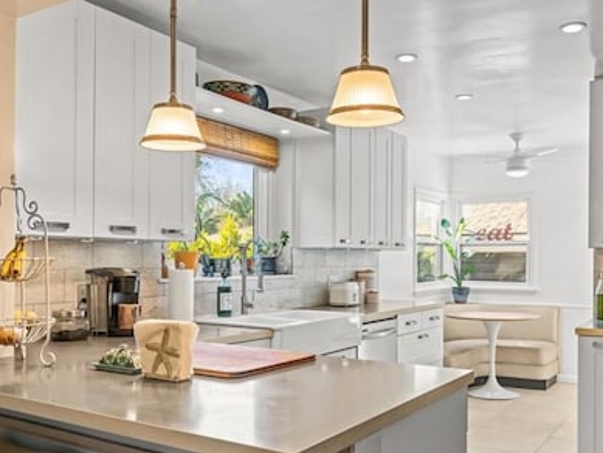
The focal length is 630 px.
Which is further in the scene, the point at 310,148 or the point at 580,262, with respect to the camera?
the point at 580,262

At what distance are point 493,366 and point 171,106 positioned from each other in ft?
14.9

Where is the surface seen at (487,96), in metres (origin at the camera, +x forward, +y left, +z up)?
(4.73, -1.41, 0.97)

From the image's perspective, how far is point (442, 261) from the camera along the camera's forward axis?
7380 millimetres

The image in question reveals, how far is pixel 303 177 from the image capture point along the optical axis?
472 centimetres

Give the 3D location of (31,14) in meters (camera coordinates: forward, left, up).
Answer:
(2.54, 1.04, 0.82)

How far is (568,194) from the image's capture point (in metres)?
6.73

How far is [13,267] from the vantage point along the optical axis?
2.04m

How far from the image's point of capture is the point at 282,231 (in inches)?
183

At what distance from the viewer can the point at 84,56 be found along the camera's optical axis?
9.25 feet

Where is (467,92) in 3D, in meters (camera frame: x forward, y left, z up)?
(4.61, -1.22, 0.98)

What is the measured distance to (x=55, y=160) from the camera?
2665 millimetres

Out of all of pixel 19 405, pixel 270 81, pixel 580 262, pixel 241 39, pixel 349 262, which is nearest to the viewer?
pixel 19 405

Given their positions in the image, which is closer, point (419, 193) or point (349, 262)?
point (349, 262)

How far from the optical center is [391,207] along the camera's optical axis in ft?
18.0

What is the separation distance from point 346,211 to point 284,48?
1.51m

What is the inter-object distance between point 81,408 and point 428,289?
5784 millimetres

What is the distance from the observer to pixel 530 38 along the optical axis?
3.50 m

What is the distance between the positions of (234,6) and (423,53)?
124 cm

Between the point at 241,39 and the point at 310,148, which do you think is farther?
the point at 310,148

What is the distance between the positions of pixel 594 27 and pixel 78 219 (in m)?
2.77

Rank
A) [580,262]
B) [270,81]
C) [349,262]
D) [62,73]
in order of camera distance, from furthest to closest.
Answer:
[580,262] > [349,262] > [270,81] > [62,73]

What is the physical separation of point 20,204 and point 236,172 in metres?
2.00
